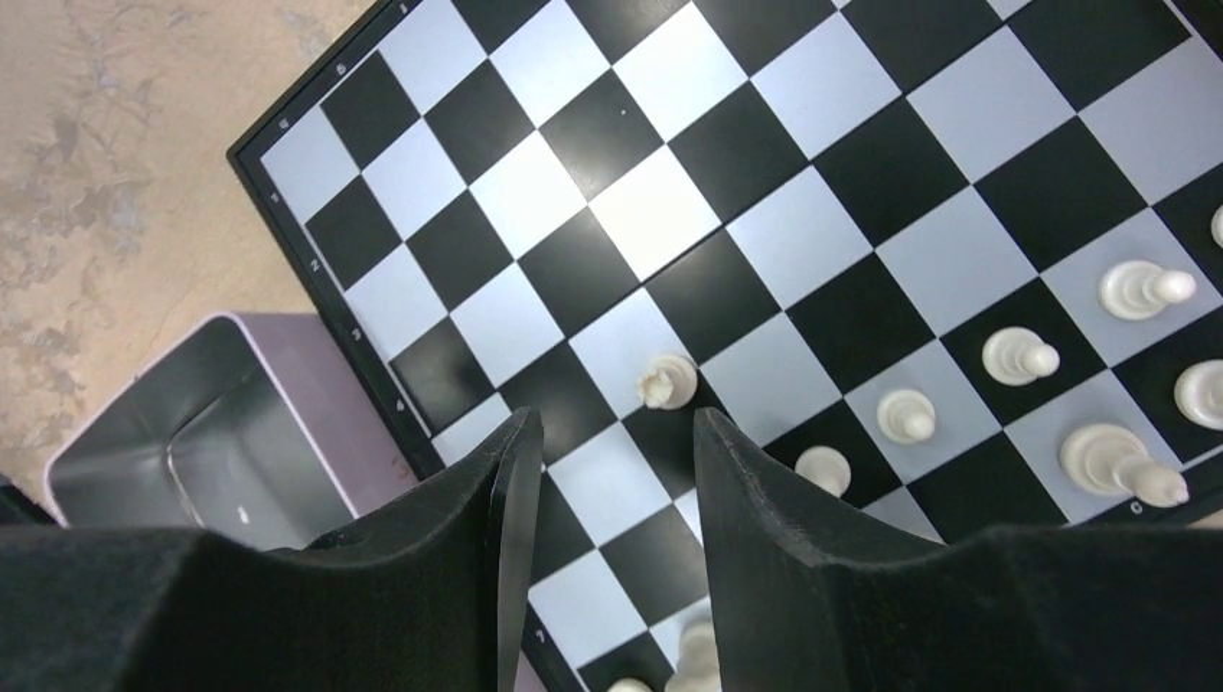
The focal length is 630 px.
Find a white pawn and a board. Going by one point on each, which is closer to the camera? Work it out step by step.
White pawn: at (1144, 287), depth ≈ 15.5 cm
Board: at (783, 188), depth ≈ 19.0 cm
Compare the depths: 15.5 < 19.0
Closer to the camera: white pawn
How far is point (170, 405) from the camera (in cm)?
25.0
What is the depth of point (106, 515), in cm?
24.4
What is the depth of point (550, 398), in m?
0.213
